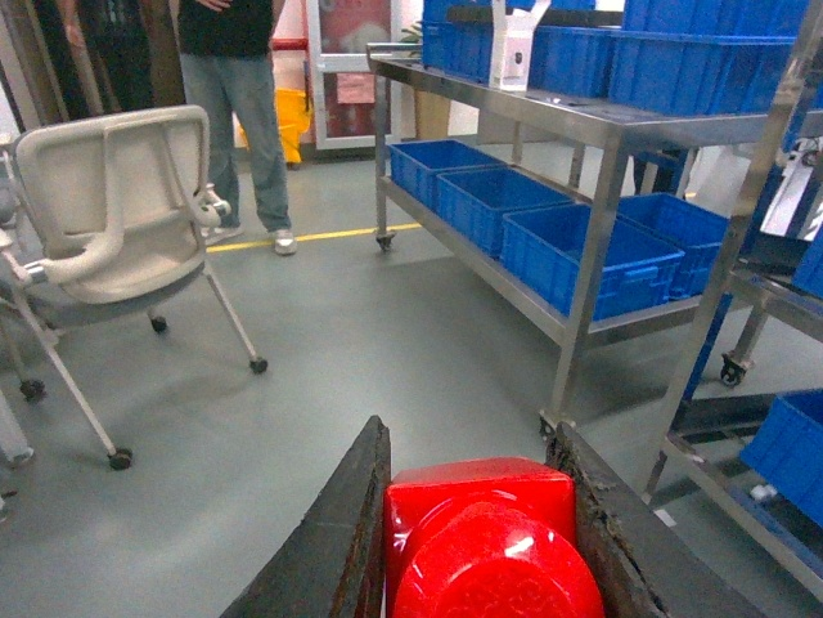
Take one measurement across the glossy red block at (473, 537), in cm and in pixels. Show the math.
Real span ≈ 3.0 cm
Opposite edges: (385, 537), (575, 537)
Apparent span = 575 − 385 = 190 px
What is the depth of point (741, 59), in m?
1.106
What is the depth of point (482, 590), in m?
0.062
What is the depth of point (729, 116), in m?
1.126
